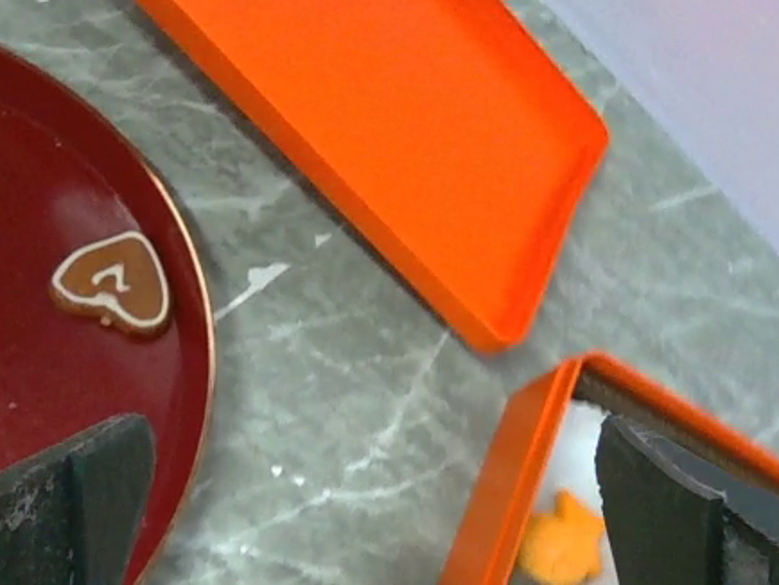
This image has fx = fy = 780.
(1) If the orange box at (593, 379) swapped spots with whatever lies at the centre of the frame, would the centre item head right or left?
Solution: Right
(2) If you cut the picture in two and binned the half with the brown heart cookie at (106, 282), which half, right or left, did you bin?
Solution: Left
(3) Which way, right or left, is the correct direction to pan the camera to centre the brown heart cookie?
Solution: Left
